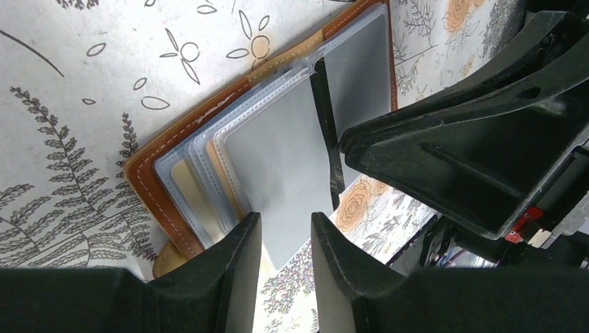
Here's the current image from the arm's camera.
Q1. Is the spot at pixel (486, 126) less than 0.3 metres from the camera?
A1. yes

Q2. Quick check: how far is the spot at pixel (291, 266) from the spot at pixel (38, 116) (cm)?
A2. about 15.9 centimetres

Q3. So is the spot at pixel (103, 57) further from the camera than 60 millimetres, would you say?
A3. yes

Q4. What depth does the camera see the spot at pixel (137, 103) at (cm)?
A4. about 11.1 centimetres

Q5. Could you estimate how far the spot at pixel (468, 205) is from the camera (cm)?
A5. about 16.7 centimetres

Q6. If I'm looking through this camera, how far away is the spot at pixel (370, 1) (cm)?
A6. about 17.4 centimetres

